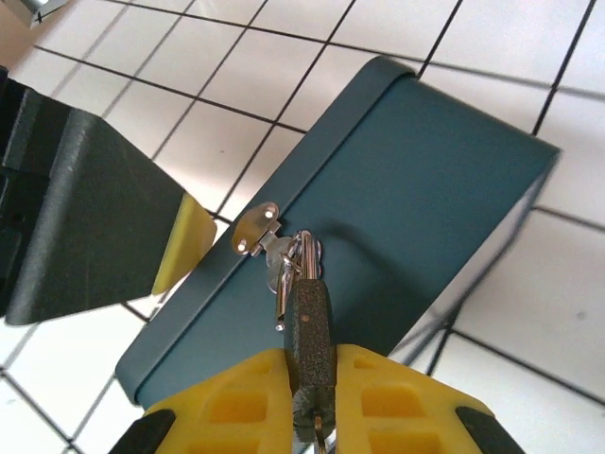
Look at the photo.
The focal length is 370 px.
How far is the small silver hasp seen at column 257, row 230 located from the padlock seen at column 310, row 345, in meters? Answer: 0.063 m
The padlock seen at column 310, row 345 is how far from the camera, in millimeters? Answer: 80 mm
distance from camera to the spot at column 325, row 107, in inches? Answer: 12.9 in
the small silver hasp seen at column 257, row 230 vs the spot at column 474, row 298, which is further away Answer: the spot at column 474, row 298
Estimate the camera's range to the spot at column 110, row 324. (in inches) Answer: 11.9 in
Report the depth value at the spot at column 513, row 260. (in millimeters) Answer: 240 mm
